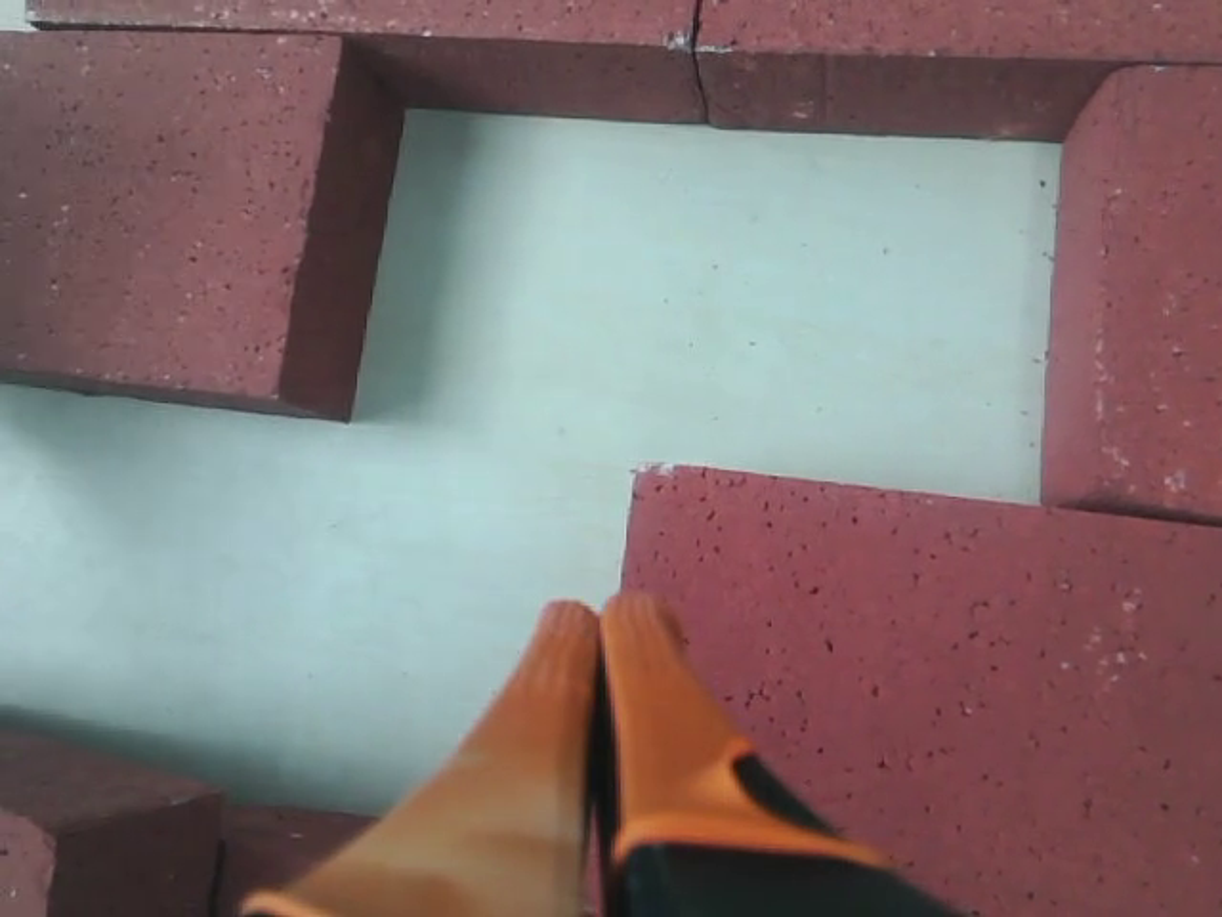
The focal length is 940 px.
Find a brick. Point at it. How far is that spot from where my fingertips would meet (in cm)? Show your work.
Where the fingertips would meet: at (604, 670), depth ≈ 12.0 cm
Brick: at (982, 682), depth ≈ 23.2 cm
Ahead = object depth - fingertip depth = 23.2 - 12.0 = 11.2 cm
Right of the fingertips ≈ 9.2 cm
Down from the fingertips ≈ 3.2 cm
Straight-line distance = √(ahead² + right² + down²) = √(11.2² + 9.2² + 3.2²) = 14.8 cm
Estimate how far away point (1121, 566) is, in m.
0.23
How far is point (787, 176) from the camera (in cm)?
31.3
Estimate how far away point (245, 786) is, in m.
0.32
